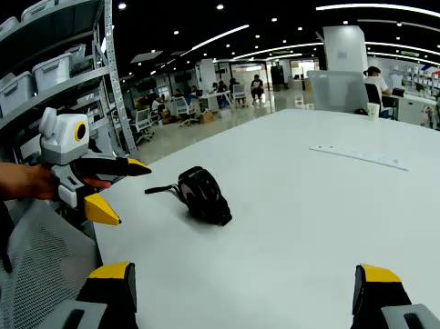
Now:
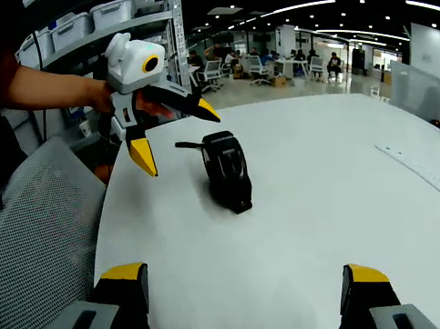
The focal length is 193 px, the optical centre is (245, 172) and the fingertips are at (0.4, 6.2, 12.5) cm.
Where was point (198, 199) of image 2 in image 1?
[186, 225]
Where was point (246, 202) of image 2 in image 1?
[227, 215]
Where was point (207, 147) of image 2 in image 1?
[186, 181]
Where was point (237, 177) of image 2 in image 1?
[215, 198]
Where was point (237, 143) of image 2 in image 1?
[208, 172]
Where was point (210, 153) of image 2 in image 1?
[191, 185]
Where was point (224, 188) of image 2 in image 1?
[207, 209]
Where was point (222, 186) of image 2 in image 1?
[206, 208]
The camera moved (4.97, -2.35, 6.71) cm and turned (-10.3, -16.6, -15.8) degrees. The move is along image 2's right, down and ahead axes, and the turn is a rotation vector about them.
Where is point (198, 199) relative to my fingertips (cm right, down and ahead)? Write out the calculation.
In image 1: (186, 225)
Lens distortion: too large to triangulate
Depth ≈ 27.6 cm
Right of the camera ≈ -7.0 cm
Down from the camera ≈ 4.0 cm
Offset = (right, down, depth) − fingertips = (-7.0, 4.0, 27.6) − (0.4, 6.2, 12.5) = (-7.4, -2.2, 15.1) cm
Between the fingers? no
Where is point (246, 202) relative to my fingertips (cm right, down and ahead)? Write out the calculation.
In image 1: (227, 215)
Lens distortion: small
Corrected for the turn = (227, 215) rotated by (10.3, 16.6, 15.8) degrees = (276, 181)
Disparity in x = 276 − 246 = 30 px
Pixels from centre = 276 − 245 = 31 px
Depth = (focal length × move right − pixels from centre × move ahead) / disparity = (193 × 4.97 − 31 × 6.71) / 30 = (959.21 − 208.01) / 30 = 751.2 / 30 = 25.0 cm
Right of the camera = (x − centre x) × depth / focal length = (246 − 245) × 25.0 / 193 = 0.1 cm
Down from the camera = (y − centre y) × depth / focal length = (202 − 172) × 25.0 / 193 = 3.9 cm
Offset = (right, down, depth) − fingertips = (0.1, 3.9, 25.0) − (0.4, 6.2, 12.5) = (-0.3, -2.3, 12.5) cm
Between the fingers? no
